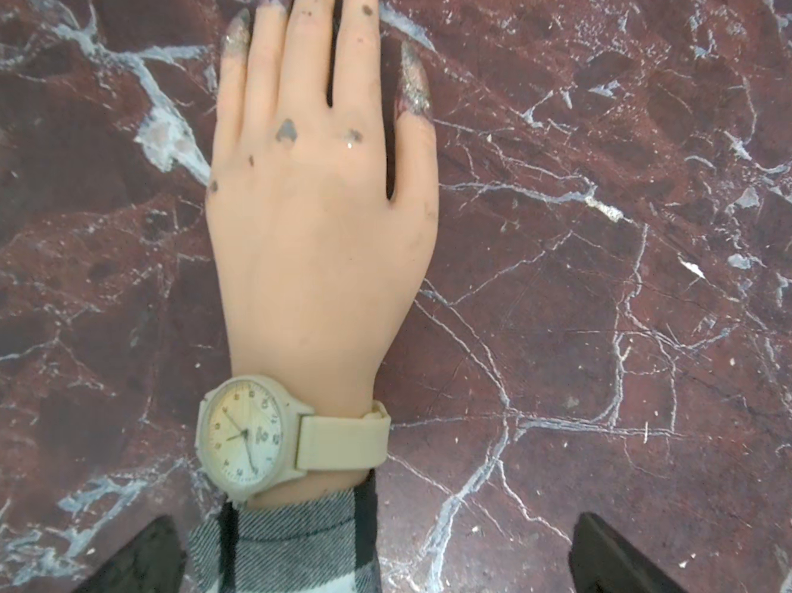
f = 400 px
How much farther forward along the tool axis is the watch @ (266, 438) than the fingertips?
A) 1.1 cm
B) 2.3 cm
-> B
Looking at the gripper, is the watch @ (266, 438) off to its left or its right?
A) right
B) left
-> B
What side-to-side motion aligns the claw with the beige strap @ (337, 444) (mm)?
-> 10 mm left.
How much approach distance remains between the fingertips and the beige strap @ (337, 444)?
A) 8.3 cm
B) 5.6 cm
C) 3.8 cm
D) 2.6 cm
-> D
